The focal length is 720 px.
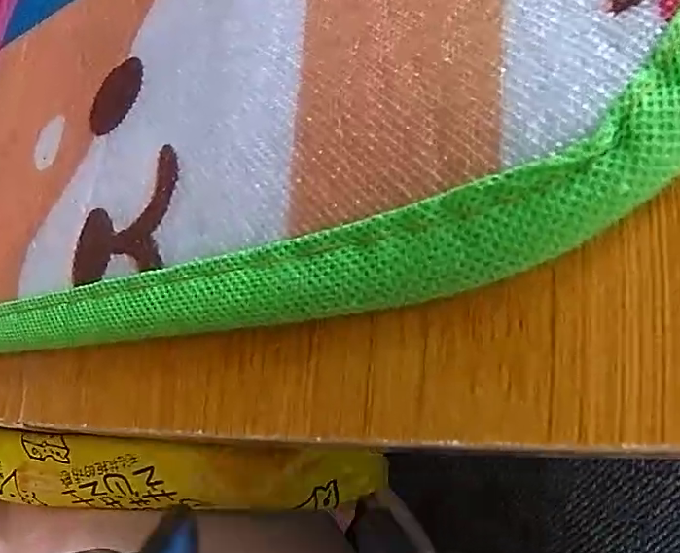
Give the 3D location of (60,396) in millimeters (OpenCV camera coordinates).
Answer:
(-67, 28, 164)

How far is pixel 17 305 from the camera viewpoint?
0.18 meters

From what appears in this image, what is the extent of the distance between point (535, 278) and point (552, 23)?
0.126 feet

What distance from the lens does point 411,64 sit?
0.12 metres

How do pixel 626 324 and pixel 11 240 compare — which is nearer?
pixel 626 324

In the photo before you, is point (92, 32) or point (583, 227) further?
point (92, 32)

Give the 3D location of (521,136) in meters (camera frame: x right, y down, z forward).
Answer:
(0.025, -0.019, 0.097)

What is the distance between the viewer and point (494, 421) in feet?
0.31

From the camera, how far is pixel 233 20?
154mm

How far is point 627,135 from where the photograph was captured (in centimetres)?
8.7

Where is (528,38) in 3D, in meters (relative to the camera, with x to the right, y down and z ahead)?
(0.028, -0.036, 0.102)

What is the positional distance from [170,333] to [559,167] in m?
0.08

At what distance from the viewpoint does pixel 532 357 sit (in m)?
0.10

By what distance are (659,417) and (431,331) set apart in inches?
1.43

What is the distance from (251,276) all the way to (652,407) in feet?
0.23

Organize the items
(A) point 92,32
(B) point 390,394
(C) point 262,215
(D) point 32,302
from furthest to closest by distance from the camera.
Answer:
1. (A) point 92,32
2. (D) point 32,302
3. (C) point 262,215
4. (B) point 390,394

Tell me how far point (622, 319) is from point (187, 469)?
0.311 feet

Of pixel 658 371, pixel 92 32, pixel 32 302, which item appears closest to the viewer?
pixel 658 371

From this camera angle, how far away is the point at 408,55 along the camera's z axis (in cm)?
11.8

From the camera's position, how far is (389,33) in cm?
12.3

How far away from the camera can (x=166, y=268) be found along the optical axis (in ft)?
0.47

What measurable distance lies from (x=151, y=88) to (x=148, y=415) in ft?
0.26

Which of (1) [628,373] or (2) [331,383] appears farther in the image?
(2) [331,383]
